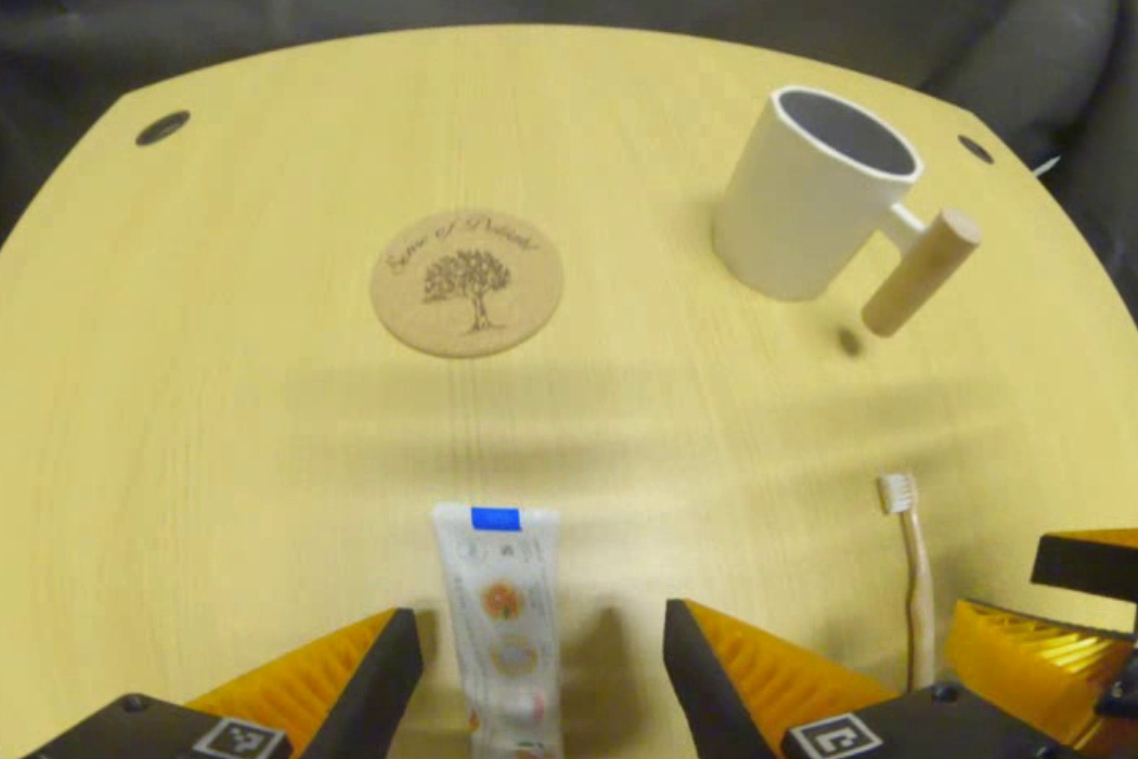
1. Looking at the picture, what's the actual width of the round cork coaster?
9.8 cm.
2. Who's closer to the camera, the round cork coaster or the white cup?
The white cup.
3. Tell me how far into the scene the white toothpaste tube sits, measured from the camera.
19.0 cm.
